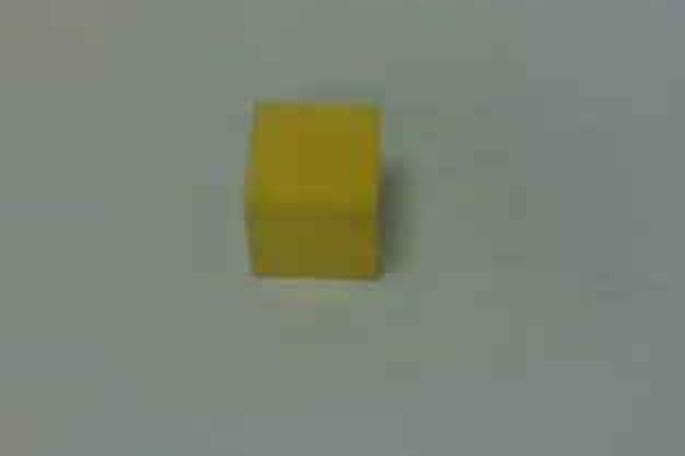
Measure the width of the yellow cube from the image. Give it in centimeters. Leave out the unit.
3.9
